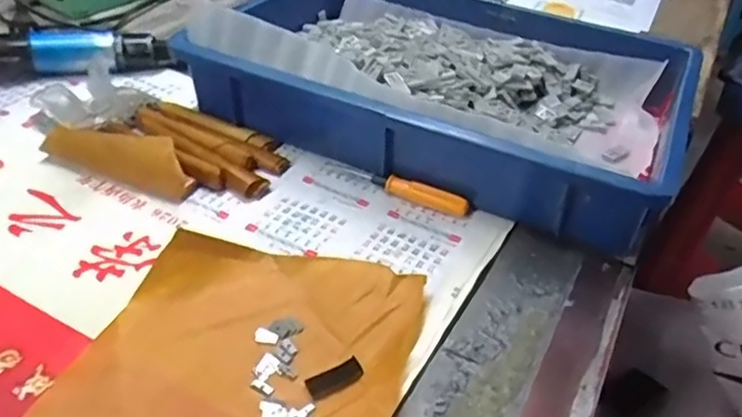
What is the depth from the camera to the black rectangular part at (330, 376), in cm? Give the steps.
Opposite edges: (308, 392), (361, 366)
Actual size across the line of sight ≈ 3.4 cm
Size in pixels = √((361 - 308)² + (392 - 366)²) = 59 px
Focal length ≈ 640 px
Distance = focal length × actual size / size in pixels = 640 × 3.4 / 59 = 36.9 cm
